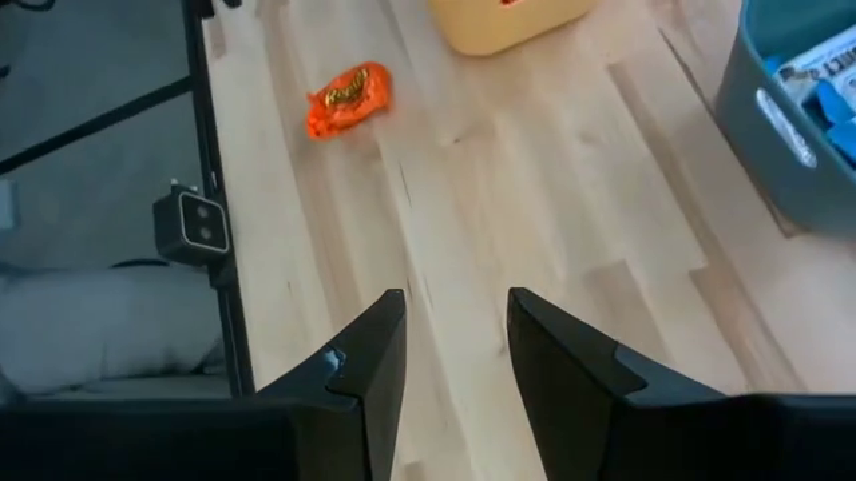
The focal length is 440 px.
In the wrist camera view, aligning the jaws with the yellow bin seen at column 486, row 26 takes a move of 3.0 centimeters to the right and 8.7 centimeters up.
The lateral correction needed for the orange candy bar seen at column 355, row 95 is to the left.
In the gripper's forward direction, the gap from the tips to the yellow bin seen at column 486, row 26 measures 23.2 centimeters.
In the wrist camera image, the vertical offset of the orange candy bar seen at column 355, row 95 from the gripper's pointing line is 4.1 centimeters up.
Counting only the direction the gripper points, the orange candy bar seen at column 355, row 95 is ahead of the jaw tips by 26.3 centimeters.
